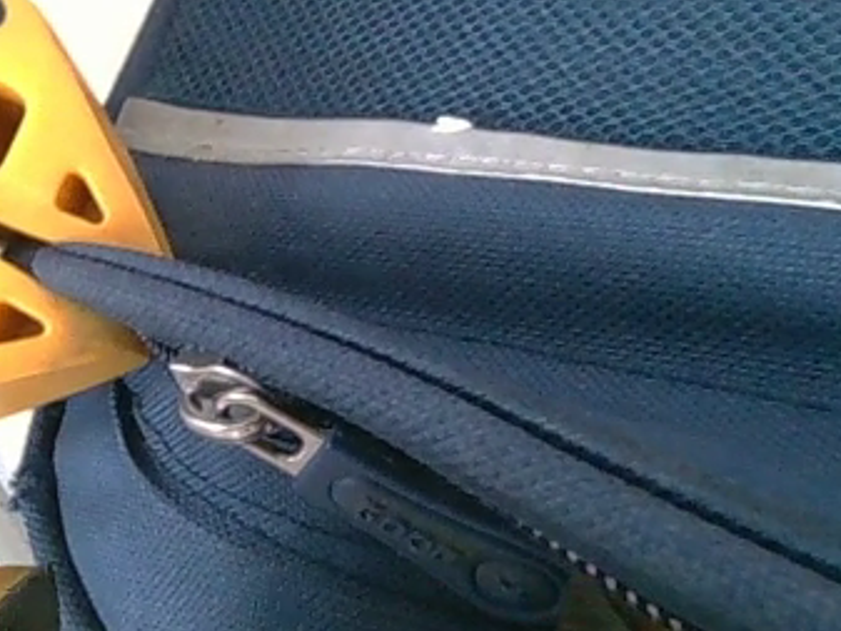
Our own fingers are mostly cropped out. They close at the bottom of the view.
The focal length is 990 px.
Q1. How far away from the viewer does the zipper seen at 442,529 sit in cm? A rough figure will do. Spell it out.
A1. ten centimetres

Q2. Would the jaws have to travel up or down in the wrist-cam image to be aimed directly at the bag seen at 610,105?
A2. up

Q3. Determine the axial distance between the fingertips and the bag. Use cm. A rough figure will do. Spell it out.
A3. four centimetres

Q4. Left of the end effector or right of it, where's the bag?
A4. right

